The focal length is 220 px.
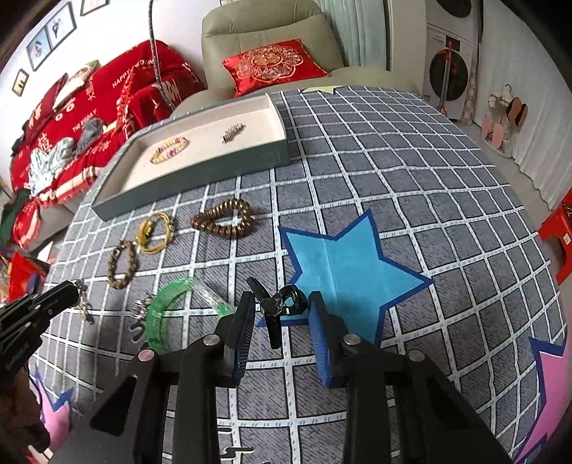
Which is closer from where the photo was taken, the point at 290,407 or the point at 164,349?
the point at 290,407

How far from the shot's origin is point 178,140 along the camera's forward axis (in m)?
0.329

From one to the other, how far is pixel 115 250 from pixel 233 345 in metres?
0.231

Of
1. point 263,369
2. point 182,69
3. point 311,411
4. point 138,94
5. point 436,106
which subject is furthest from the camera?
point 436,106

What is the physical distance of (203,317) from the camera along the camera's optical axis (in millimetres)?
157

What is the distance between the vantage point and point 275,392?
120 mm

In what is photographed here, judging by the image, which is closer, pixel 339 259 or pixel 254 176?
pixel 339 259

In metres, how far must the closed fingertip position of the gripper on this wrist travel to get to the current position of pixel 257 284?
0.019

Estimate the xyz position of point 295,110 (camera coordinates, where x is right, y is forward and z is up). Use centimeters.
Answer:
(2.7, 34.3, 24.1)

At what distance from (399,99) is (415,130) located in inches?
6.47

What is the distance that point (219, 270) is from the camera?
179mm

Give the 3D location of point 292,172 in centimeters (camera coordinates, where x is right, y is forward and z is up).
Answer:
(1.4, 23.6, 8.0)

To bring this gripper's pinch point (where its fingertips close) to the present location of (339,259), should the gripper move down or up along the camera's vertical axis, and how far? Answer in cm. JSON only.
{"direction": "up", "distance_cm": 2.4}

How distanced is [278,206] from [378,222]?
94 millimetres

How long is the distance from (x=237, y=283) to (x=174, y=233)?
9.9cm

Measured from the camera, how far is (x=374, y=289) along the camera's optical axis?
0.493 ft

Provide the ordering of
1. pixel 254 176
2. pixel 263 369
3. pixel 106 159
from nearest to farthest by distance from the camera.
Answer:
pixel 263 369, pixel 254 176, pixel 106 159

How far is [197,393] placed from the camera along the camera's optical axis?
0.156ft

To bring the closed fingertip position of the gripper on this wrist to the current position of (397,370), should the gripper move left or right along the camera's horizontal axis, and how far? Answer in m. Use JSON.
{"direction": "right", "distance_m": 0.039}

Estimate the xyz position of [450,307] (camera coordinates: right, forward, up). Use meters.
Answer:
(0.133, 0.128, -0.050)

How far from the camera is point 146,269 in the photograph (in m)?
0.193

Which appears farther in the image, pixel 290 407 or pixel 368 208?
pixel 368 208

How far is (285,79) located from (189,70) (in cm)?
89.9

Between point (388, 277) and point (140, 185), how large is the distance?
0.918ft

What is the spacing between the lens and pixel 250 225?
20.1 centimetres

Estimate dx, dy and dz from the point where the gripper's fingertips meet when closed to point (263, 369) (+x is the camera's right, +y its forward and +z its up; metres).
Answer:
(-0.012, 0.001, -0.048)

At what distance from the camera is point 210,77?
3.019 ft
